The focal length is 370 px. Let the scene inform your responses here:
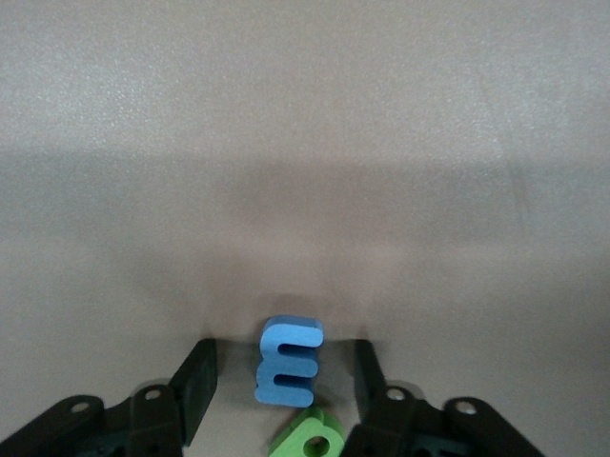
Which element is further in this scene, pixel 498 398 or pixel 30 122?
pixel 498 398

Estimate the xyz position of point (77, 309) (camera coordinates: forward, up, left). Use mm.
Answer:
(149, -31, 93)

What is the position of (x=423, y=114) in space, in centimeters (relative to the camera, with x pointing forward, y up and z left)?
(13.2, 4.2, -4.1)

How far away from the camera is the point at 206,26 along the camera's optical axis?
0.412ft

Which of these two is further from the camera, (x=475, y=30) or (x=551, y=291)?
(x=551, y=291)

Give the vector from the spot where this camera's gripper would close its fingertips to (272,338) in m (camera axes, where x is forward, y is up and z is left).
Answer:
(-0.021, 0.021, 0.004)

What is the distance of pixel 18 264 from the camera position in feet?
0.473

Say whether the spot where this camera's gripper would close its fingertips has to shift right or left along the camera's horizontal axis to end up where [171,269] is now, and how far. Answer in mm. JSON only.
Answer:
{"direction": "left", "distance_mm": 44}

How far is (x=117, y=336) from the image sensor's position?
15.1 cm

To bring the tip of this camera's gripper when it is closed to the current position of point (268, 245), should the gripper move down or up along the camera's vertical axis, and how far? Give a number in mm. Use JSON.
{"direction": "up", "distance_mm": 57}

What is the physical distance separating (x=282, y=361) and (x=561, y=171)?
0.128m

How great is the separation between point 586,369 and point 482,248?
73mm

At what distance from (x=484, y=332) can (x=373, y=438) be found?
8.6 centimetres

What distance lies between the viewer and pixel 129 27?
4.95 inches

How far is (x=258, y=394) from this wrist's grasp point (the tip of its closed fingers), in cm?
1.9

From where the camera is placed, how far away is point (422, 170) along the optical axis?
0.447 feet

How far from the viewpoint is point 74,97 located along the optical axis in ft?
0.429

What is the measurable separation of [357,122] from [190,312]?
0.099m

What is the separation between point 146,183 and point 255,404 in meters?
0.102

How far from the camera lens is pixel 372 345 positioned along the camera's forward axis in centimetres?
15.1

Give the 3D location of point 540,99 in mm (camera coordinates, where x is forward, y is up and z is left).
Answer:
(131, 48, -83)

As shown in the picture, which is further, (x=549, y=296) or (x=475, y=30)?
(x=549, y=296)

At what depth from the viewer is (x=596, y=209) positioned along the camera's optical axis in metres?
0.139

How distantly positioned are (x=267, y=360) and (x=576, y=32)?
0.162 metres

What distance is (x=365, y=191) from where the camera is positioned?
0.138 meters
